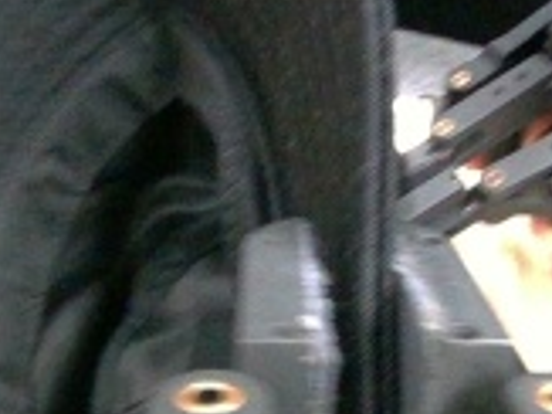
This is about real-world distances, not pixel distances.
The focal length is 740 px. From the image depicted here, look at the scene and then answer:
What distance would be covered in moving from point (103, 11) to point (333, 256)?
13.9 centimetres

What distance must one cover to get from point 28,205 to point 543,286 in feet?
0.784

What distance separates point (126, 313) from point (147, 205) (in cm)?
3.4

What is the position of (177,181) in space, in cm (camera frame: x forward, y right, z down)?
(22.5, -3.0, -0.8)

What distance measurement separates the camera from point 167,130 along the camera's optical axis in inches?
8.82

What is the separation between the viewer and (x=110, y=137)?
0.222m

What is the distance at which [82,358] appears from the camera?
0.726ft

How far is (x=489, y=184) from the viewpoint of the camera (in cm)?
25.1

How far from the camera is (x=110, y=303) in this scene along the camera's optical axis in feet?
0.744

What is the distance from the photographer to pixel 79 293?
22.4 cm

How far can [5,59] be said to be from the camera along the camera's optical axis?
0.698ft

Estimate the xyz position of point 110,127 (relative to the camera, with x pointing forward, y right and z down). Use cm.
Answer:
(22.1, -5.0, -2.4)

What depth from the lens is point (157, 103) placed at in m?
0.218

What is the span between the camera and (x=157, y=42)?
0.214 metres

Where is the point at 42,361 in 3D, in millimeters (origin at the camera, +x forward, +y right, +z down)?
(217, -70, 46)

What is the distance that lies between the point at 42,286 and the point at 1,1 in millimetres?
83

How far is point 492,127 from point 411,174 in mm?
35
